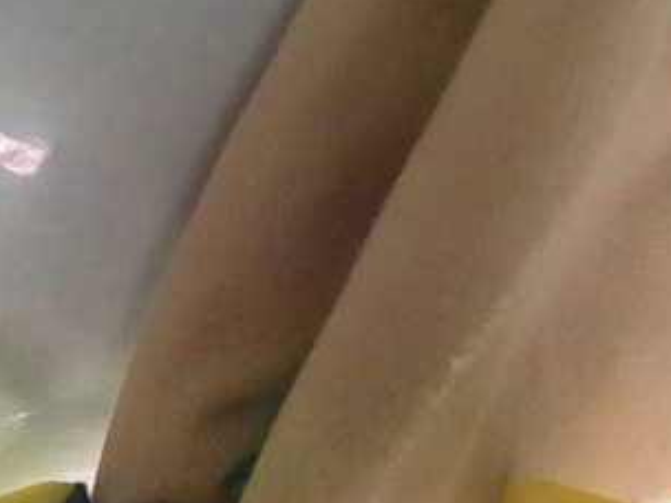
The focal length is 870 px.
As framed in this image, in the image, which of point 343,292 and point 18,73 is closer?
point 18,73

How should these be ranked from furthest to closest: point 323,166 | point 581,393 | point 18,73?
point 581,393, point 323,166, point 18,73

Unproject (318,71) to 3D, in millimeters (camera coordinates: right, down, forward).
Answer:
(-2, -16, 79)

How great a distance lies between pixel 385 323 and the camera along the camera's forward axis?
8.9 cm

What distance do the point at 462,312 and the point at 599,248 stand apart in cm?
2.9

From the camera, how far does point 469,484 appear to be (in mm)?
105

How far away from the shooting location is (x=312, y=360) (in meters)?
0.09

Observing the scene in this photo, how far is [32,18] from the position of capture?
60mm

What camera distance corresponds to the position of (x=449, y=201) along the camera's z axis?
0.09 m

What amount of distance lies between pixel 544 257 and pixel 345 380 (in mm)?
24

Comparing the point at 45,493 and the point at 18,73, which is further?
the point at 45,493

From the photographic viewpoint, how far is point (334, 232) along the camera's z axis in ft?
0.30

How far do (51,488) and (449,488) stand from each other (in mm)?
44

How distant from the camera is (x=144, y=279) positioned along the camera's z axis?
0.285 feet

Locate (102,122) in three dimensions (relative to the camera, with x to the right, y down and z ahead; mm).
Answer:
(-19, -11, 70)

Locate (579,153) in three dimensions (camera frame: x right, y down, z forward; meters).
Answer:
(0.023, -0.010, 0.085)

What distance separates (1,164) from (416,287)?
41mm

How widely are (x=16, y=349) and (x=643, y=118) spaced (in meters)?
0.07

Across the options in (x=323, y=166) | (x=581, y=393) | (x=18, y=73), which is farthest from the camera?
(x=581, y=393)

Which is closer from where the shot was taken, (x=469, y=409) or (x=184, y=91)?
(x=184, y=91)

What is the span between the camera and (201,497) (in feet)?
0.32

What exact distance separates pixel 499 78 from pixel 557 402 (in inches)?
1.93

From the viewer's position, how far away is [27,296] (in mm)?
78
